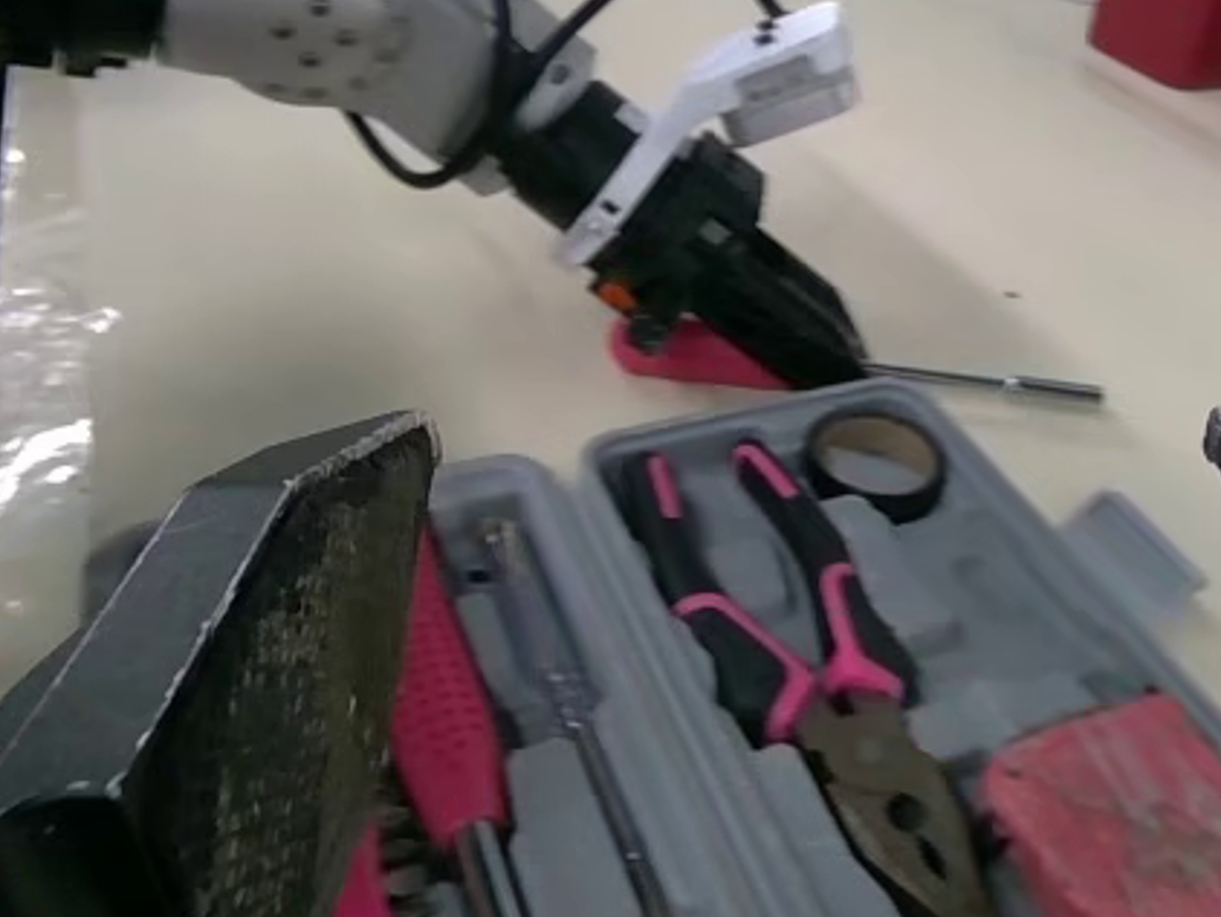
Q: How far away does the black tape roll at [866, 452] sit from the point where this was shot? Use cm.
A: Looks like 35 cm.
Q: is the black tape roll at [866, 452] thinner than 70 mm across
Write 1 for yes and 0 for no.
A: 1
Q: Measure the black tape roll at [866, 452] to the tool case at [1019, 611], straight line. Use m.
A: Close to 0.07 m.
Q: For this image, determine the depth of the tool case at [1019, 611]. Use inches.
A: Approximately 12 in.
